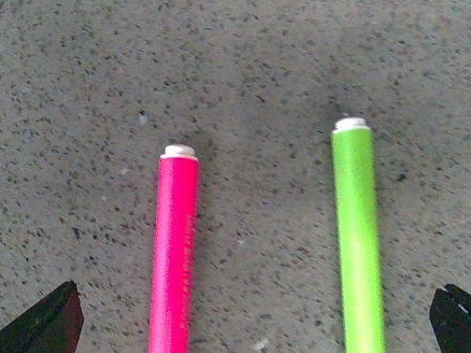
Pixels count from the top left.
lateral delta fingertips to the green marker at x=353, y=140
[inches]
Right: 1.8 inches
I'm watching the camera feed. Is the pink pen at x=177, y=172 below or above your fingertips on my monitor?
Above
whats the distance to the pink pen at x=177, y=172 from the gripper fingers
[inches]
3.1 inches
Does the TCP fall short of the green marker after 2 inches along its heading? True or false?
True
